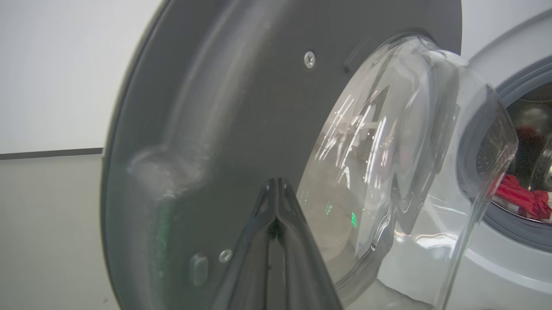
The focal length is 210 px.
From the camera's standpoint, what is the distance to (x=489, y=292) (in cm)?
43.9

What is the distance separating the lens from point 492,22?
0.297m

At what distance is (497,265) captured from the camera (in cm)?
41.2

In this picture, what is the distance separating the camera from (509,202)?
425 mm
